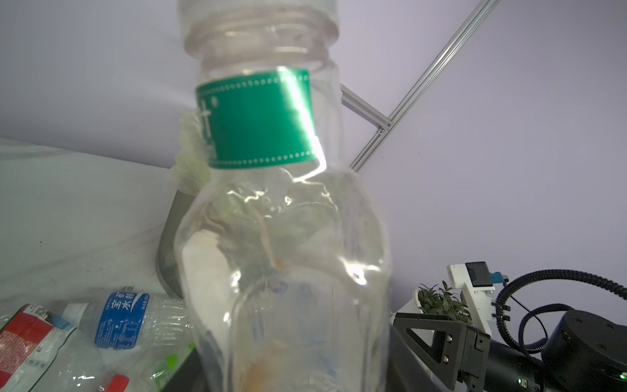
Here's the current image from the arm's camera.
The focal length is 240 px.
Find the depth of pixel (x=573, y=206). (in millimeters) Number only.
588
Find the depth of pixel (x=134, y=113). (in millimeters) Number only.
501
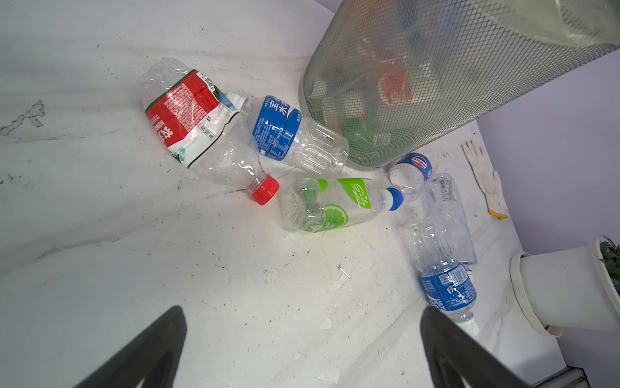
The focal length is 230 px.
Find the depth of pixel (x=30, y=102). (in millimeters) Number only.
202
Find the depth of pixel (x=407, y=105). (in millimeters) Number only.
265
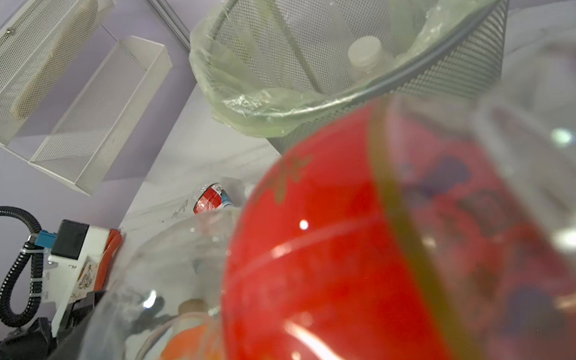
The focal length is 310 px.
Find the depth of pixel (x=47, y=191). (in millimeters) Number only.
583
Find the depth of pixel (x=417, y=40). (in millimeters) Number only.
189
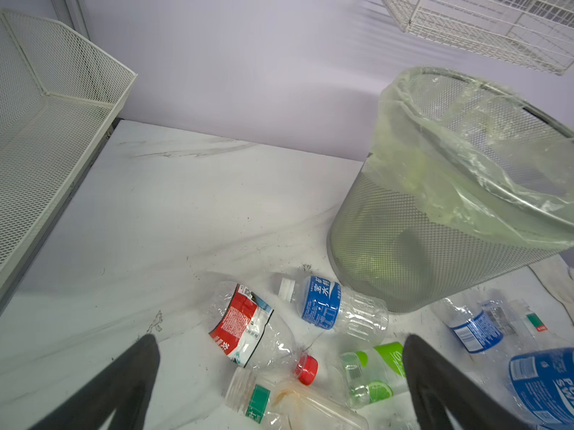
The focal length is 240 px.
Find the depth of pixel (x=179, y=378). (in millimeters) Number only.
304
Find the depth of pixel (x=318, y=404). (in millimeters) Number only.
283
